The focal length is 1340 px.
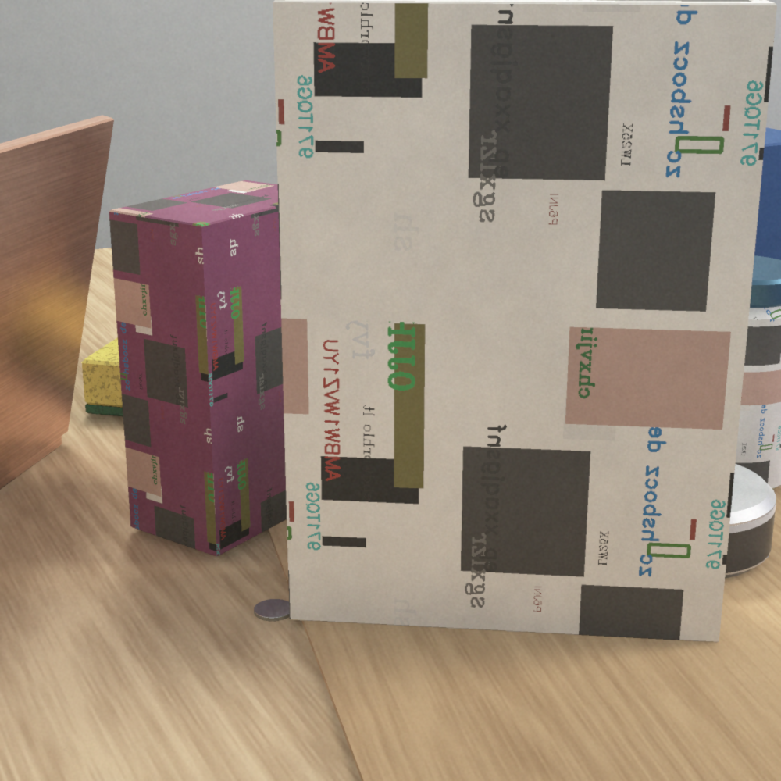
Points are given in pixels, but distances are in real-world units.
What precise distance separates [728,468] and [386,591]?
160mm

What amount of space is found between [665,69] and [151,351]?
0.287 metres

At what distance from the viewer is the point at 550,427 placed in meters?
0.569

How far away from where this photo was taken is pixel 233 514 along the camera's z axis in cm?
67.8

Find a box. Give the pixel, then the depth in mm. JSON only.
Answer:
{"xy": [201, 363], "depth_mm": 643}

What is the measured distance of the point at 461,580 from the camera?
0.597 meters

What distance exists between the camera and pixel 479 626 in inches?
23.76

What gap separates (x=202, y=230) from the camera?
62.0 centimetres

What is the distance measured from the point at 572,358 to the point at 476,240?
6.4 centimetres

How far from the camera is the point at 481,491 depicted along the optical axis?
0.582 meters

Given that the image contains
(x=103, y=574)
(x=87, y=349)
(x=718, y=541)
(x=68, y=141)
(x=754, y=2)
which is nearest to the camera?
(x=754, y=2)

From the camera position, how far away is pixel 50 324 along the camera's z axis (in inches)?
29.77

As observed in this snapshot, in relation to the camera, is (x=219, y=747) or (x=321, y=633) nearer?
(x=219, y=747)

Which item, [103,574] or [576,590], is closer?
[576,590]

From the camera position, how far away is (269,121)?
3.432m

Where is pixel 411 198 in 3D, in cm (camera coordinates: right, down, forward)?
(0.9, -7.8, 54.3)

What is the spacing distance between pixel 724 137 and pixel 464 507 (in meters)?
0.190

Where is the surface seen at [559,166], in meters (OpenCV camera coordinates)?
(0.067, -0.089, 0.533)
